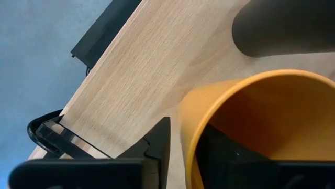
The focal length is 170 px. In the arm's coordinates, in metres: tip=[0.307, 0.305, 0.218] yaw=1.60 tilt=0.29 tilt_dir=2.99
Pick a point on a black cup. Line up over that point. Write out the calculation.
Black cup: at (283, 26)
Where the gripper would land: (174, 108)
Gap right in the image ≈ 0.070 m
Gap up in the image ≈ 0.066 m
Image right, in the arm's axes = (cos(yaw), sin(yaw)) = (cos(1.60), sin(1.60)) = (-0.029, 1.000)
Image up, in the arm's axes = (-sin(yaw), cos(yaw)) = (-1.000, -0.029)
Move = gap right × image right + gap up × image up = 0.070 × (-0.029, 1.000) + 0.066 × (-1.000, -0.029) = (-0.068, 0.068) m
Target = tip + move = (0.307, 0.305) + (-0.068, 0.068) = (0.239, 0.373) m
Length of the move = √((-0.068)² + 0.068²) = 0.096 m
Lined up already (within 0.02 m)? 0.096 ≥ 0.02, so no
